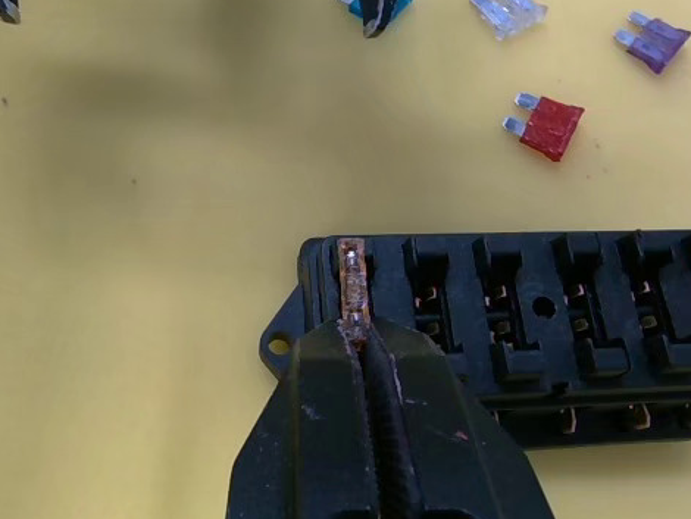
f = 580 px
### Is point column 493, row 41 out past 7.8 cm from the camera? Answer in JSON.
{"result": true}

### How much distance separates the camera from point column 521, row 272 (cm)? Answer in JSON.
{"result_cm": 12.2}

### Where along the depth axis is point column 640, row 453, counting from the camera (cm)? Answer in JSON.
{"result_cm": 14.0}

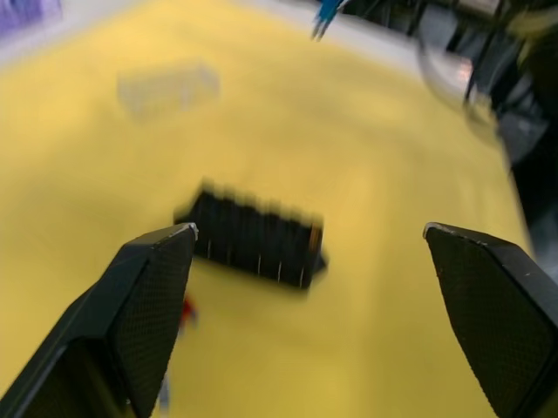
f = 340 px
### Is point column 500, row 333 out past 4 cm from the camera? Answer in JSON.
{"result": true}

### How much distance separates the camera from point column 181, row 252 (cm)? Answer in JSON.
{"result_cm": 9.2}

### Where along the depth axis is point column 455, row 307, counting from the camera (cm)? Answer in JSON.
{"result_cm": 8.5}

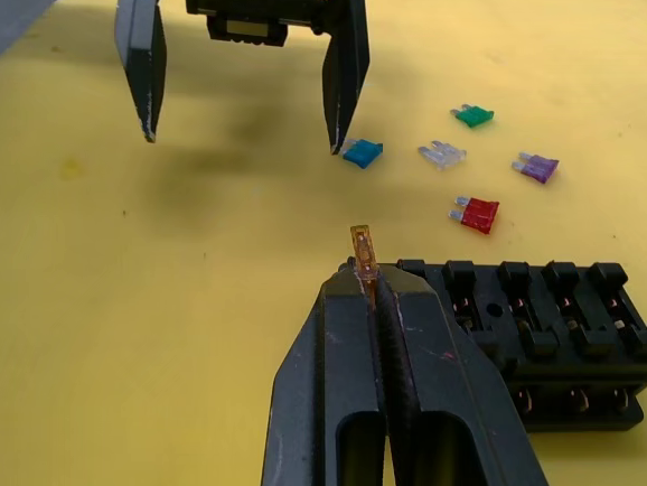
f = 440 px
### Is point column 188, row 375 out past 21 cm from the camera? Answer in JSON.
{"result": false}

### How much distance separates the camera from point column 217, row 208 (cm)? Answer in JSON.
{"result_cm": 19.0}

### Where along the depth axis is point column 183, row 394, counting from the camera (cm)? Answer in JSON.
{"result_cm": 13.3}

